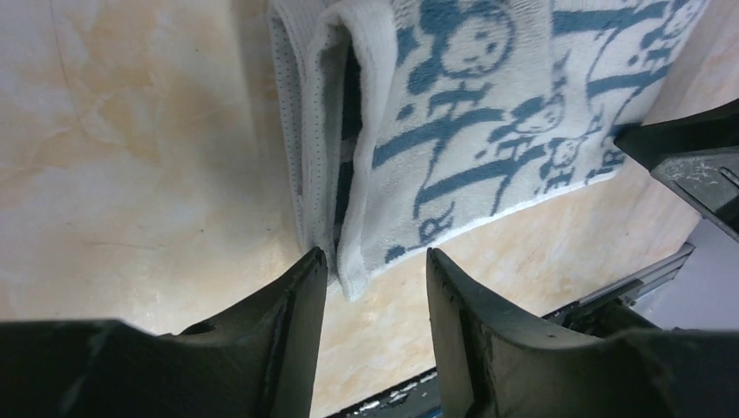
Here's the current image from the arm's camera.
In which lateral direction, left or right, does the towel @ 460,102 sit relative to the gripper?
right
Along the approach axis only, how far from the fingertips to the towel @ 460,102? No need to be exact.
about 2 in
